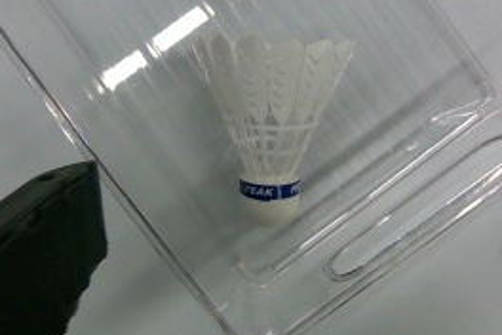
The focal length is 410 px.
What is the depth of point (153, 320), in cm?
19.5
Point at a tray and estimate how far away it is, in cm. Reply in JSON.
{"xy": [499, 48], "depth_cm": 20.2}
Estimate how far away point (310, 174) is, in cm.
19.8
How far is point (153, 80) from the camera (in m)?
0.20
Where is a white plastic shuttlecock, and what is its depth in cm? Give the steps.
Pixel: (272, 80)
Opposite edges: (268, 225), (275, 43)
Size in pixels = sqrt((275 - 268)^2 + (225 - 43)^2) = 182 px
Physical size: about 7.2 cm
Distance = focal length * physical size / size in pixels = 410 * 7.2 / 182 = 16.2 cm
